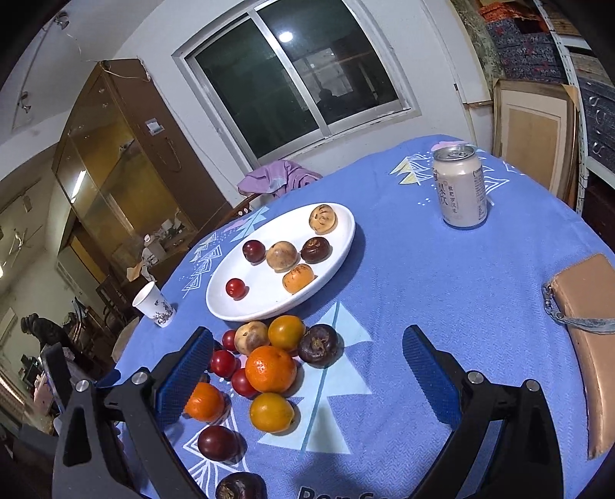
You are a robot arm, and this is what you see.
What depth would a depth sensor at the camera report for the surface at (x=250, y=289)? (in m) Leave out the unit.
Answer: 0.361
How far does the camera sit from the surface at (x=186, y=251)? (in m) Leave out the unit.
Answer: 1.160
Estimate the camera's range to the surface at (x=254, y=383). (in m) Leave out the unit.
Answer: 0.187
